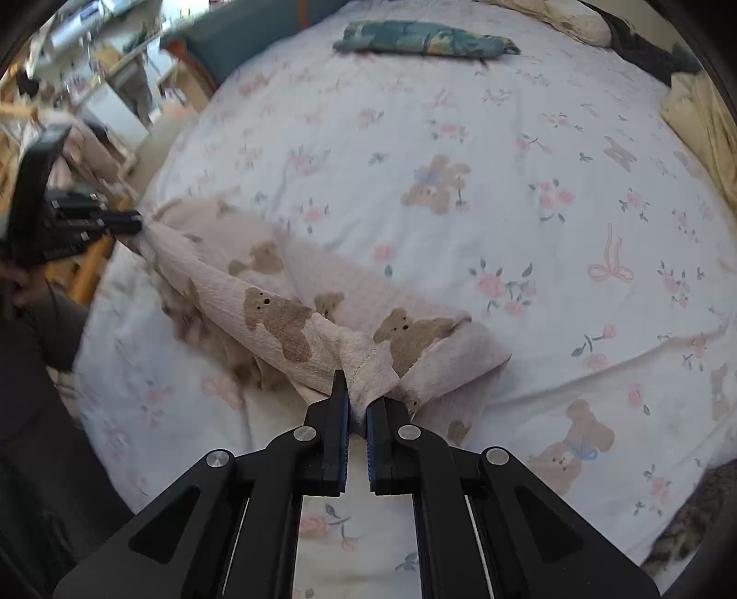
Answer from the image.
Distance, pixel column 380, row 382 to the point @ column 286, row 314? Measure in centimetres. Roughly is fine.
about 7 cm
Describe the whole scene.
A black gripper at the bottom of the view holds a pale pink cloth with brown bears on it, above a white sheet printed with pink flowers and bears. Another black gripper holds the cloth on the left, with a person's dark-clothed leg below it. A folded teal cloth lies near the far edge of the sheet, and a cluttered room is visible at the upper left.
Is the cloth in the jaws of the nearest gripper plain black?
No, it is pale pink with brown bears on it.
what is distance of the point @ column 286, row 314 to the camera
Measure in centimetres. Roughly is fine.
about 16 cm
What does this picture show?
Two black grippers are holding a pale pink bear-patterned cloth over a floral sheet.
